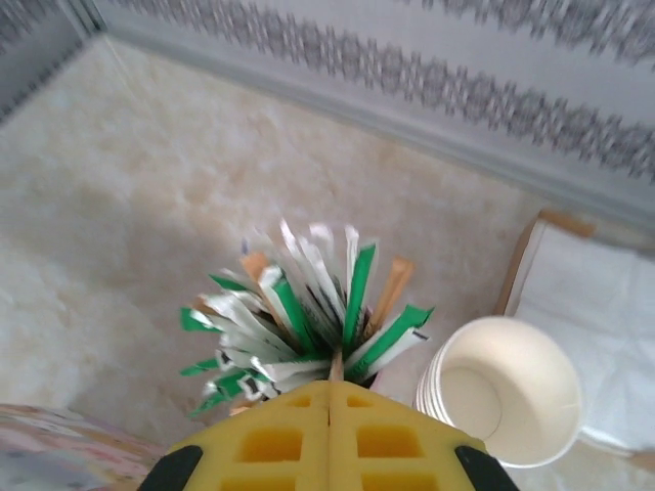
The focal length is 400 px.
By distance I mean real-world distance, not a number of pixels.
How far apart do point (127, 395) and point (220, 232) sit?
0.703ft

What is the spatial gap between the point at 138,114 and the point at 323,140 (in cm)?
29.1

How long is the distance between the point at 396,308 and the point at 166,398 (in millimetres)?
272

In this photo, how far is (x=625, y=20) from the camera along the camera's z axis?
368mm

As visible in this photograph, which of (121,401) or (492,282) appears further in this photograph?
(492,282)

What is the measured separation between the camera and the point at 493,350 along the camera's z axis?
301mm

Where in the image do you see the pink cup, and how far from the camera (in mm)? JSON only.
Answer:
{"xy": [506, 403], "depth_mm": 323}

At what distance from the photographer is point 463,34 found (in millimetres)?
448

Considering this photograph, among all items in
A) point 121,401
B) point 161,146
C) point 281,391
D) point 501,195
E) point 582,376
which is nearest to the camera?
point 281,391

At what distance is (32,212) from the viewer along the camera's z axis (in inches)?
21.31

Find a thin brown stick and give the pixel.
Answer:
(334, 364)

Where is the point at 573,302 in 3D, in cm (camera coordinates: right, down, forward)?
(25.7, 5.5, 41.8)

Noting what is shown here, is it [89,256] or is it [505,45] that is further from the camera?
[89,256]

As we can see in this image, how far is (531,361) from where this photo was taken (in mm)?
275

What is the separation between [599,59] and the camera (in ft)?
1.327

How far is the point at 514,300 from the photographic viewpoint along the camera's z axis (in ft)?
1.389

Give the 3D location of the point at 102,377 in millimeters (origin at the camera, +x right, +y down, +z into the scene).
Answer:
(-249, 142, 443)

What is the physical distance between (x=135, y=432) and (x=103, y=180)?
1.118ft

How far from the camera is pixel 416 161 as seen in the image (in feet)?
1.826
